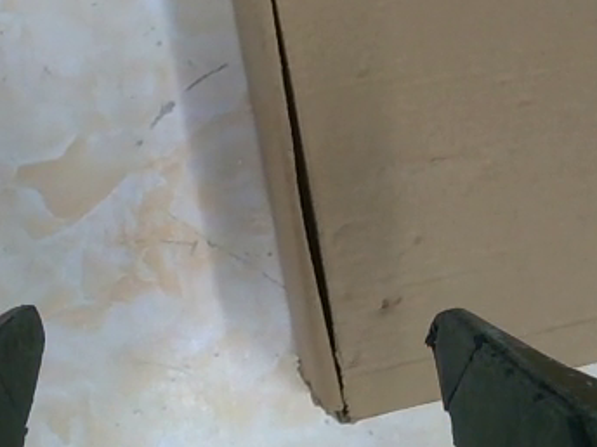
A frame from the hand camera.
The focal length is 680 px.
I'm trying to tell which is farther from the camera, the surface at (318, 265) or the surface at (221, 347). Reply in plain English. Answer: The surface at (221, 347) is the farther one.
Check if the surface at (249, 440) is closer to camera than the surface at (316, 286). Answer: no
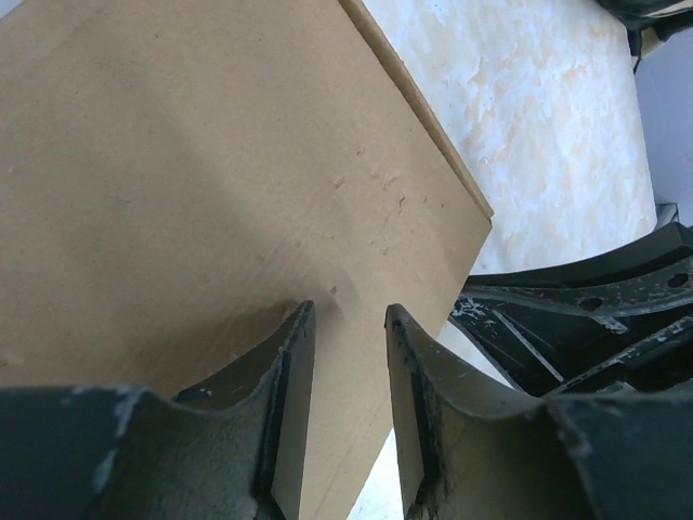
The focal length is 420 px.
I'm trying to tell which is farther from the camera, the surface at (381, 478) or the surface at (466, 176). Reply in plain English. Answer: The surface at (381, 478) is the farther one.
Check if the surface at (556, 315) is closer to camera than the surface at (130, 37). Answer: no
